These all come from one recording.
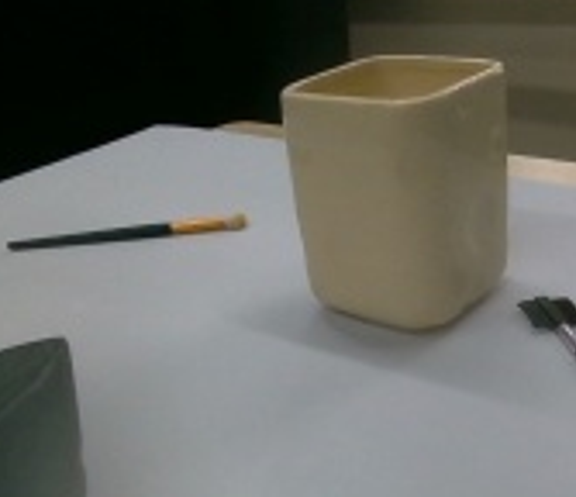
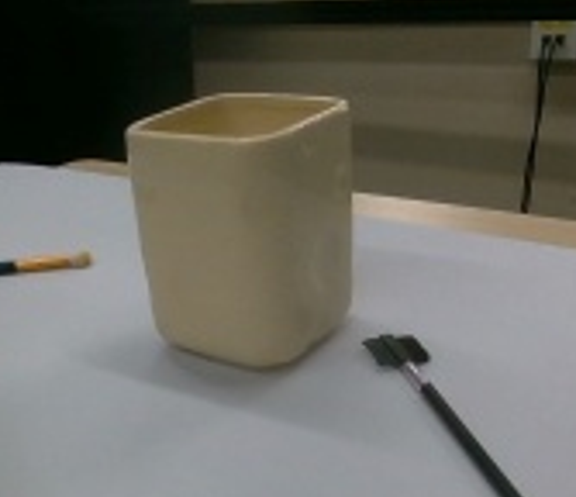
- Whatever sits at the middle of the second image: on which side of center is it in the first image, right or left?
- Right.
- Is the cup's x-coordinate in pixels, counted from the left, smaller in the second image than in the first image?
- Yes.
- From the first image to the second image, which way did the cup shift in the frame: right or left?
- Left.
